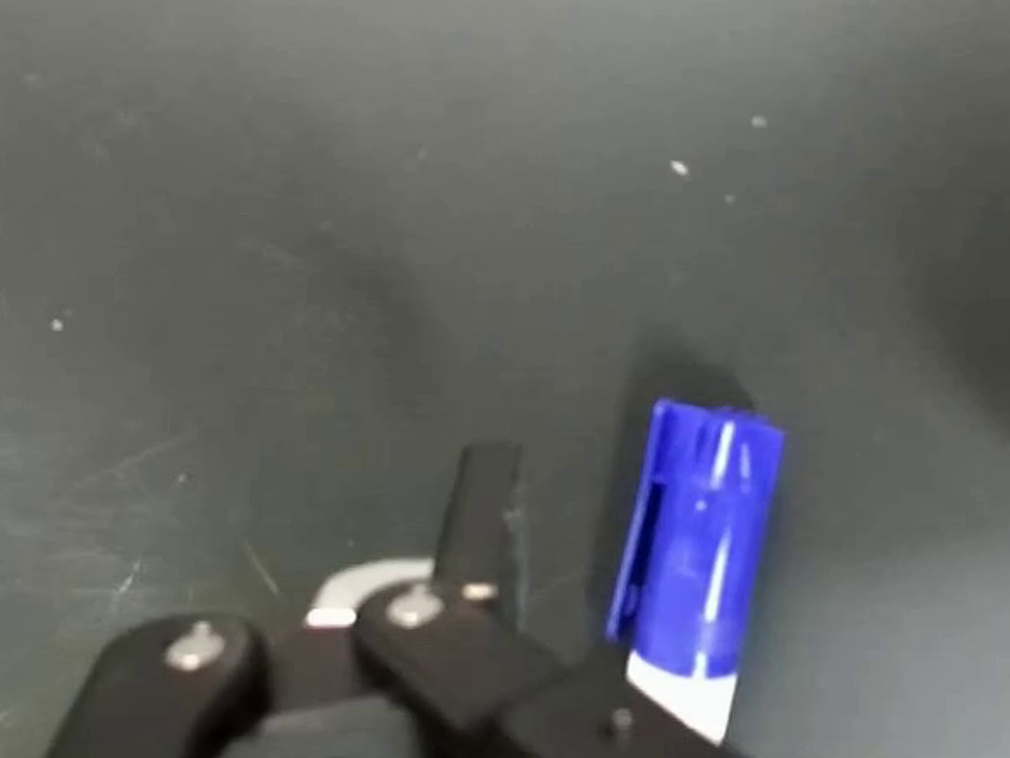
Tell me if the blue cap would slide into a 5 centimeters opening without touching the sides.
yes
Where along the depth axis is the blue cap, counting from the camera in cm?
17.8
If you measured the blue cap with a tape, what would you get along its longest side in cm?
3.9
